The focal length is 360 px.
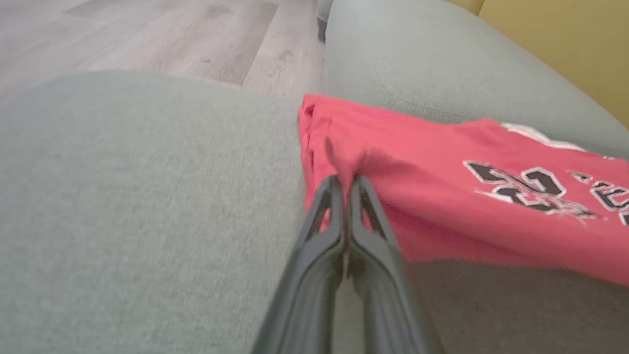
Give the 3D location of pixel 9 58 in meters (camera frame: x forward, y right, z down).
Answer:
(1.023, -0.855, -0.333)

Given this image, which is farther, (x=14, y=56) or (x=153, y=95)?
(x=14, y=56)

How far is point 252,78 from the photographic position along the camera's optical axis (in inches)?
48.85

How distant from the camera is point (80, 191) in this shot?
219 millimetres

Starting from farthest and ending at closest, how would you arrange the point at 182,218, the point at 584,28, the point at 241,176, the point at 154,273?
the point at 584,28 → the point at 241,176 → the point at 182,218 → the point at 154,273

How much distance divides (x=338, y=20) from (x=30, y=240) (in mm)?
1092

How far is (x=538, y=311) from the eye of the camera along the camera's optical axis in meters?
0.196

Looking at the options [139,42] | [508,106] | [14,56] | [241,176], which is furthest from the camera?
[139,42]

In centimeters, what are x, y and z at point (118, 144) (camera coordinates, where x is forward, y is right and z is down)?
(26.0, -13.7, -2.3)

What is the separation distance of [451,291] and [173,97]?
0.920 ft

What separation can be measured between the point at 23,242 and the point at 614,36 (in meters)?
1.087

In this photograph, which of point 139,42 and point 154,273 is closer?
point 154,273

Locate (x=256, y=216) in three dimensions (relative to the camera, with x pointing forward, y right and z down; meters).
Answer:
(0.222, -0.035, 0.024)

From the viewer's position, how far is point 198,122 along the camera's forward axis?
0.301 m

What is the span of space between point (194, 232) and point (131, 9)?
166.7cm

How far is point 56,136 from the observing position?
10.24 inches

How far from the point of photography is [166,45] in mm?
1304

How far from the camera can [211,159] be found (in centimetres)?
26.1

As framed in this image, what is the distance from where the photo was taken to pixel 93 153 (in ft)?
0.814

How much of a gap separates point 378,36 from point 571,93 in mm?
418

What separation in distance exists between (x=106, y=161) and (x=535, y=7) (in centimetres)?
129.7

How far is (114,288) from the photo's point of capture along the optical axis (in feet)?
0.568

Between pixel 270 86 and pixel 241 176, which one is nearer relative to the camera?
pixel 241 176
